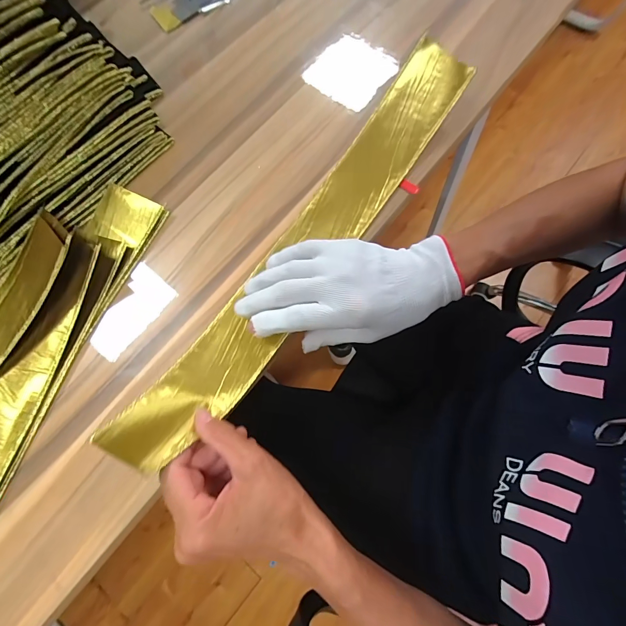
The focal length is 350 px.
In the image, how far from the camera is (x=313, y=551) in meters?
0.228

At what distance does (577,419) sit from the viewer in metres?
0.208

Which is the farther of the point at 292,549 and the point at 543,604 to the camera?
the point at 292,549

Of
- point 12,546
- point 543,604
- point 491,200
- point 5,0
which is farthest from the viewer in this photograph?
point 491,200

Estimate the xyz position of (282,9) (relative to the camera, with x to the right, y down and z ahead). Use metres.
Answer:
(-0.038, -0.371, 0.422)

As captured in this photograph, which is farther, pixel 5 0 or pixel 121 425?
pixel 5 0

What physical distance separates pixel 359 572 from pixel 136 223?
1.115 ft

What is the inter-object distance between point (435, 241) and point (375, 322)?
8.8cm

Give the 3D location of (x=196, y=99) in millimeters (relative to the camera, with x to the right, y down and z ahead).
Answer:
(-135, -247, 400)

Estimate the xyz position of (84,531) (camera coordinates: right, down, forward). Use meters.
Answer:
(-0.172, 0.164, 0.261)

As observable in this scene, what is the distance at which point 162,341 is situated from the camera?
302 millimetres

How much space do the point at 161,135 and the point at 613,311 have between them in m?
0.414

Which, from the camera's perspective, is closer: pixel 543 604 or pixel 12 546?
pixel 543 604

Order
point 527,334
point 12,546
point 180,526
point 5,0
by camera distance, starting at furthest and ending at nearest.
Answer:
1. point 527,334
2. point 5,0
3. point 12,546
4. point 180,526

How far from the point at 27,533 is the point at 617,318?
428 mm

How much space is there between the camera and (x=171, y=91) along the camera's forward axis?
396 millimetres

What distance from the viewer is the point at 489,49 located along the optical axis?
14.64 inches

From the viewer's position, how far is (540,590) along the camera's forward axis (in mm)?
169

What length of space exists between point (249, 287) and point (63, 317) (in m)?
0.164

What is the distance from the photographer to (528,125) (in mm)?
1343

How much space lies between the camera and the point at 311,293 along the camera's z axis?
26.0 cm

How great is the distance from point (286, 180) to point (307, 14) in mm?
232

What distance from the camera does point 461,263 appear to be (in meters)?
0.279
